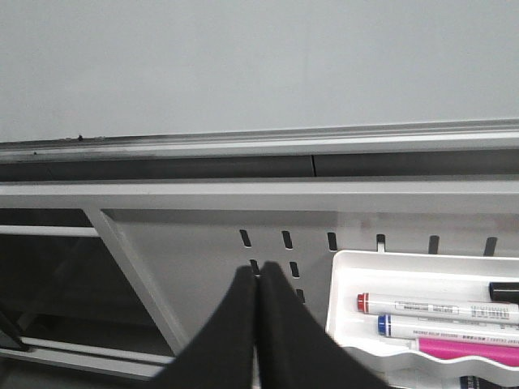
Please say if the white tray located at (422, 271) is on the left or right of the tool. right
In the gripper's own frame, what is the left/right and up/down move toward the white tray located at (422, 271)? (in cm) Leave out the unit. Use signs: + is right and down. [13.5, 11.3]
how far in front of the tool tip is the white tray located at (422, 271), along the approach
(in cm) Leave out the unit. 18.6
